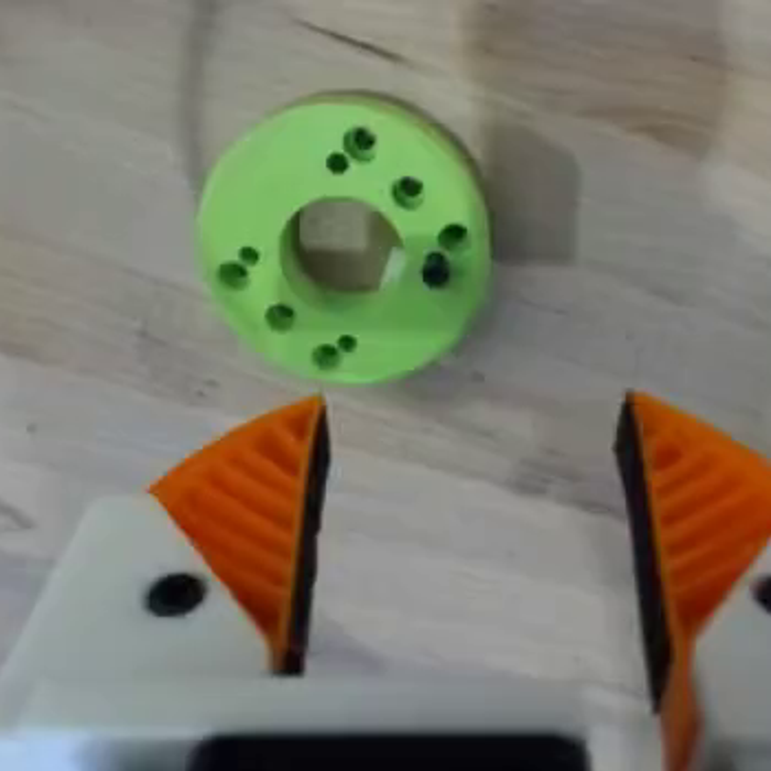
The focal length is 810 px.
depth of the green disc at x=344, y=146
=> 9.0 inches
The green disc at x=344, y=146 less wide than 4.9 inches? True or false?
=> true
